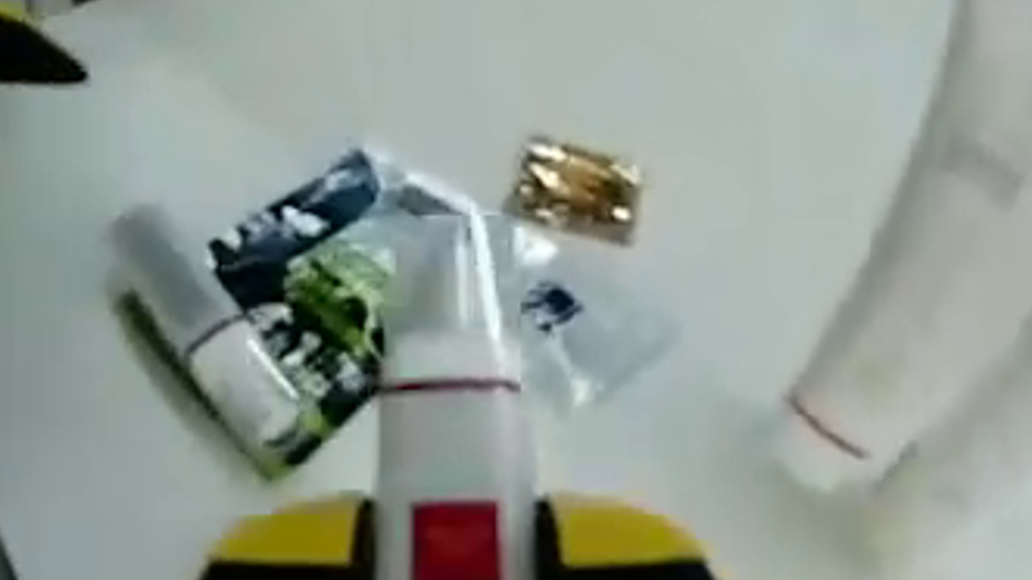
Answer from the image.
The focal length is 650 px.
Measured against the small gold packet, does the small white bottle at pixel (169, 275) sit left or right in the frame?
Left
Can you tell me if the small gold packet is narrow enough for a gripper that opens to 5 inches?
Yep
